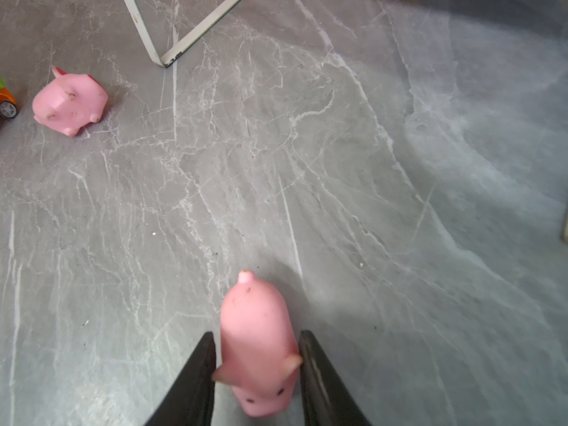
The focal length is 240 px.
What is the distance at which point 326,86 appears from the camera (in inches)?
6.94

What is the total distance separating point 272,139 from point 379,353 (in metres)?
0.12

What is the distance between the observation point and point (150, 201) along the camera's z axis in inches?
5.55

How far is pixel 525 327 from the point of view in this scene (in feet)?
0.39

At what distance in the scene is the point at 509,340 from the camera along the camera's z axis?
11.5cm

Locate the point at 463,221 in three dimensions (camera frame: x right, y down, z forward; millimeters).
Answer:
(92, 4, 136)

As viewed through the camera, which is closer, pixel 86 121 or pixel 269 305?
pixel 269 305

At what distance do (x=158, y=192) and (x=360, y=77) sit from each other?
0.529ft

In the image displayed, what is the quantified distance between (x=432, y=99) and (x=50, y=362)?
0.26 meters

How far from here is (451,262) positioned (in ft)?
0.42

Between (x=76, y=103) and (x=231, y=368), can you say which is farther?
(x=76, y=103)

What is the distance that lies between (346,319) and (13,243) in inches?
7.78

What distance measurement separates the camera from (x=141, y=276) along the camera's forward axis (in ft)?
0.40

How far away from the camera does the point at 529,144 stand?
0.15 metres

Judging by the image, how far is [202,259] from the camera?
127 mm

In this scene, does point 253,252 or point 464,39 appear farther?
point 464,39

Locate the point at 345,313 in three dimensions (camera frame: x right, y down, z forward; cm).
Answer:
(2.8, 4.4, 11.8)

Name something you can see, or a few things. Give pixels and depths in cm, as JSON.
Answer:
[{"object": "plump pig", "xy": [258, 350], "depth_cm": 8.6}]
